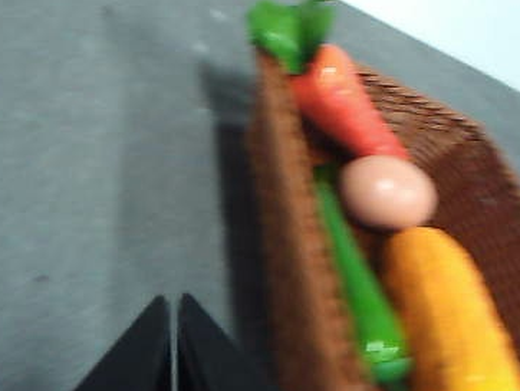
1. To push the egg at (388, 191) off the farther of the photo's left and right edges, which side of it do I poke, left or right?
right
2. Once the image is turned upside down by a half-turn rotation, is the corn on the right or left of the green pepper at (358, 278)?
left
3. Would someone who claims the corn lies left of the image centre be mistaken?
yes
4. If the photo were a map with north at the top, would the egg at (388, 191) be south of the corn?
no
